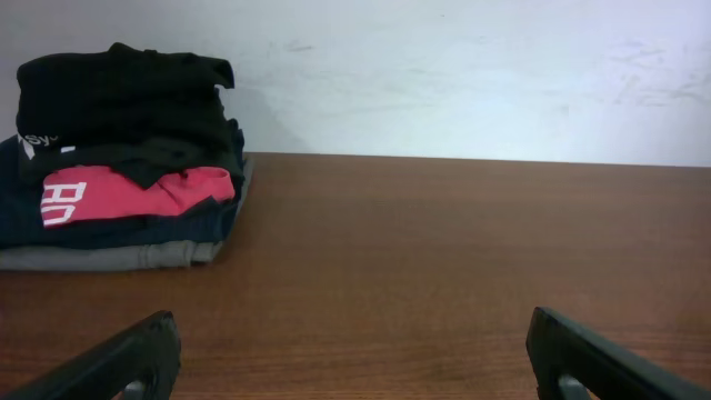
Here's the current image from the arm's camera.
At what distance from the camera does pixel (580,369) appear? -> 7.4 centimetres.
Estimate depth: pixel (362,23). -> 52.7 centimetres.
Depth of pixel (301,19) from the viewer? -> 51.9 centimetres.
